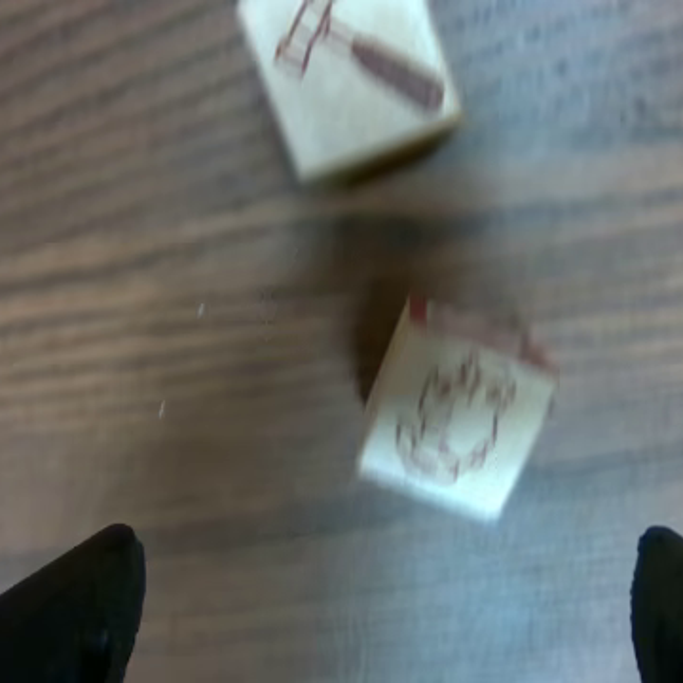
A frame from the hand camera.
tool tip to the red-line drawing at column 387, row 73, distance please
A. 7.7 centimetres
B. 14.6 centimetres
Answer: A.
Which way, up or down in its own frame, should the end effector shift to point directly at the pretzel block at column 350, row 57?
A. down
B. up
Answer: B.
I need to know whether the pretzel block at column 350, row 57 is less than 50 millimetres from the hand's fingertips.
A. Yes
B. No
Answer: B.
